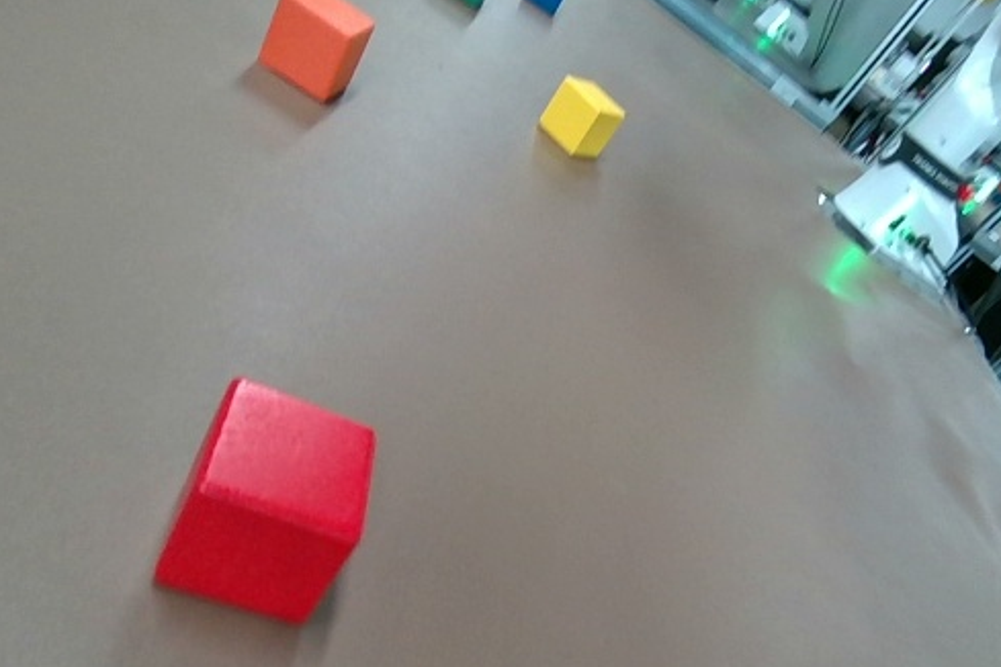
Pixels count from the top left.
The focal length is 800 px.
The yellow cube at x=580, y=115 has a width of 6.4 centimeters.
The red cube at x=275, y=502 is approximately 5.0 centimeters in width.
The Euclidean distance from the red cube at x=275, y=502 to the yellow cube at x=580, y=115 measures 58.6 centimeters.
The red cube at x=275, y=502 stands 4.8 centimeters high.
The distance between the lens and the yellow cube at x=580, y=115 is 71.1 centimeters.
